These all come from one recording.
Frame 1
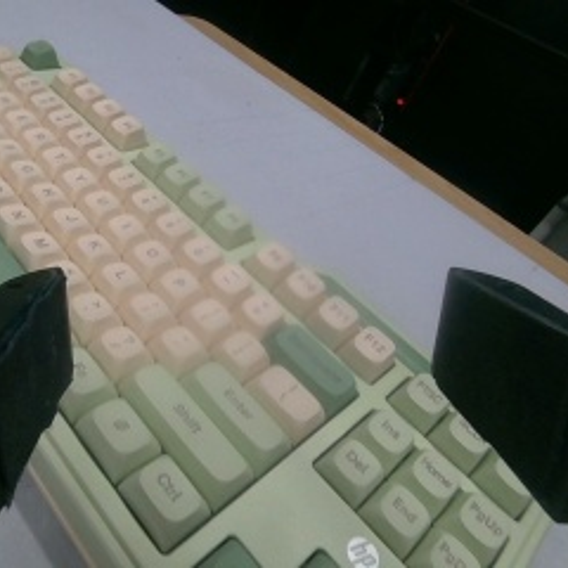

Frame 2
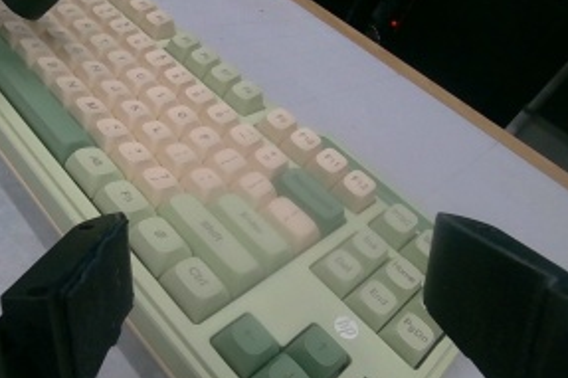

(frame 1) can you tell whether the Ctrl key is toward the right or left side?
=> left
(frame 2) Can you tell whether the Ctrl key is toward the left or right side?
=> left
